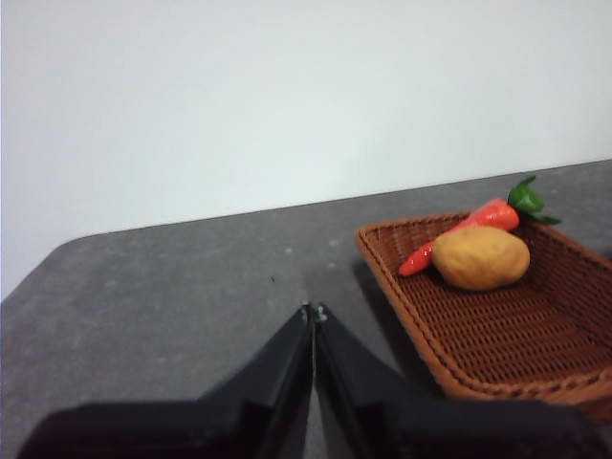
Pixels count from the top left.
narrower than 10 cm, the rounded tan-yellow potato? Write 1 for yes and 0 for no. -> 1
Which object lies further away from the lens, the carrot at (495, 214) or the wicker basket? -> the carrot
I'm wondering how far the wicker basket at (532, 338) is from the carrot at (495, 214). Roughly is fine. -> 15 cm
